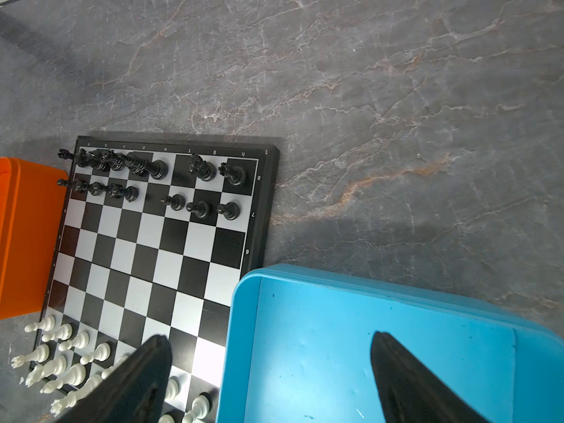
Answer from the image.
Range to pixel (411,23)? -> 0.208m
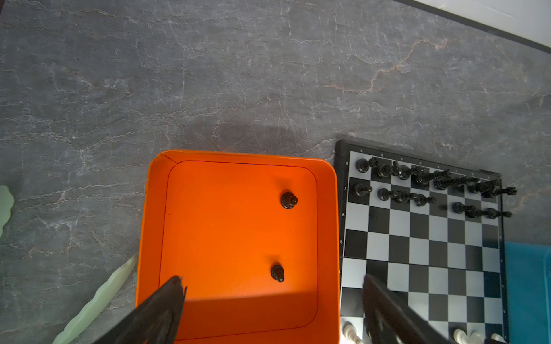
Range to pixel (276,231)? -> 0.240m
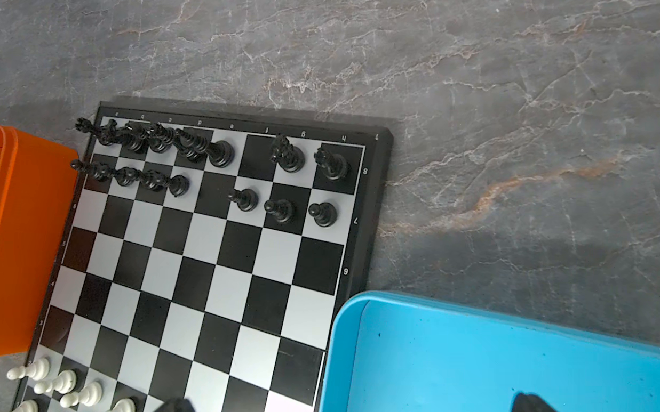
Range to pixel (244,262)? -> 0.259m
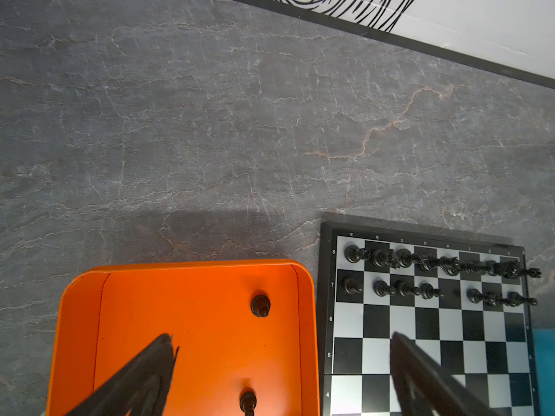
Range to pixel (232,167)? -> 0.259m
